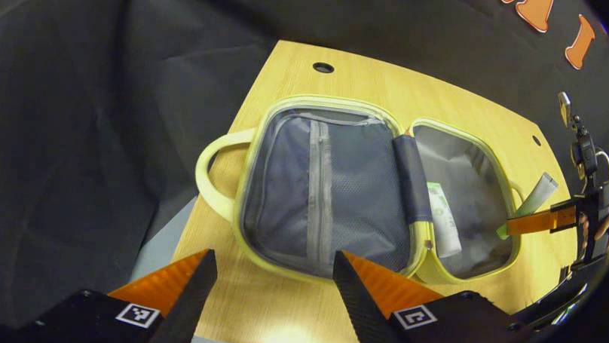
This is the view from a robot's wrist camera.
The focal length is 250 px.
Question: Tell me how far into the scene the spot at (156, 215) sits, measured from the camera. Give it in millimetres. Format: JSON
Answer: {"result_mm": 938}

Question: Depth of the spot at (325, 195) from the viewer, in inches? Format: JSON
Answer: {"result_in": 12.7}

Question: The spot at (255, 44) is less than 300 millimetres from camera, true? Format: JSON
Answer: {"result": false}

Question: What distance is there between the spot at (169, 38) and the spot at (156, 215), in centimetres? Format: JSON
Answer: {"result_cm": 85.2}

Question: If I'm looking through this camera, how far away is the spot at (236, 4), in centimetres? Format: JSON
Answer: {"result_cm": 49.8}

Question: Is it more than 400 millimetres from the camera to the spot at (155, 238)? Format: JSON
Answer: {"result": true}

